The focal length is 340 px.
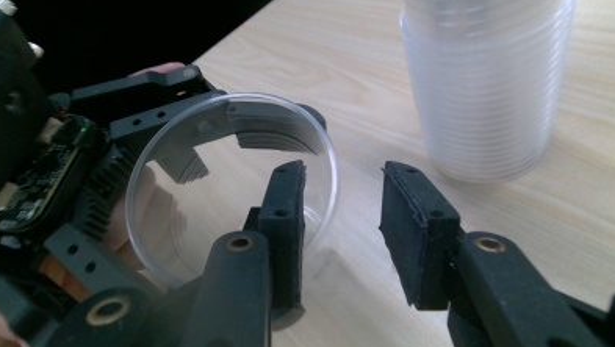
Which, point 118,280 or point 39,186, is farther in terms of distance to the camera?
point 39,186

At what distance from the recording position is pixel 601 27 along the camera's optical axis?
22.9 centimetres

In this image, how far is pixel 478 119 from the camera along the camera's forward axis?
161 millimetres

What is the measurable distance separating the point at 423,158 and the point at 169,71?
158mm

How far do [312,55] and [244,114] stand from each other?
249 millimetres

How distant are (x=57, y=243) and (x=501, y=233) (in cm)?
19.2

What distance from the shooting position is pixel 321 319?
0.183 metres

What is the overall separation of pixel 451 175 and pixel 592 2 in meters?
0.186

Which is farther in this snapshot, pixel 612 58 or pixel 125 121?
pixel 612 58

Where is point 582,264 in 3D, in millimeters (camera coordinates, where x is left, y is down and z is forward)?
(-125, 41, 151)

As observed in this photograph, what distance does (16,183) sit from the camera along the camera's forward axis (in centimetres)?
12.1

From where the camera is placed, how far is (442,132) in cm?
18.1

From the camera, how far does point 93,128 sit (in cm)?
13.1

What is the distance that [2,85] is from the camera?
11.1cm

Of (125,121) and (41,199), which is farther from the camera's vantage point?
(125,121)

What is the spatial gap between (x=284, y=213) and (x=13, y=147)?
108 millimetres

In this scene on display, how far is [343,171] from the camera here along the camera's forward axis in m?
0.242

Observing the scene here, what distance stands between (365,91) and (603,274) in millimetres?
198

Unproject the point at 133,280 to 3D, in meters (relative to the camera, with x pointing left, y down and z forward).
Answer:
(0.047, 0.029, 0.093)

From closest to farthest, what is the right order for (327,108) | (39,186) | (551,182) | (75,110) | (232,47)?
1. (39,186)
2. (75,110)
3. (551,182)
4. (327,108)
5. (232,47)

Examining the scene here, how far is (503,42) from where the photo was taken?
0.129 metres

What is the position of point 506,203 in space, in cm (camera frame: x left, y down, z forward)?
(-10.8, 1.6, 18.1)

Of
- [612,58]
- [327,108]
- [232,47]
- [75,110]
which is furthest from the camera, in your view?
[232,47]
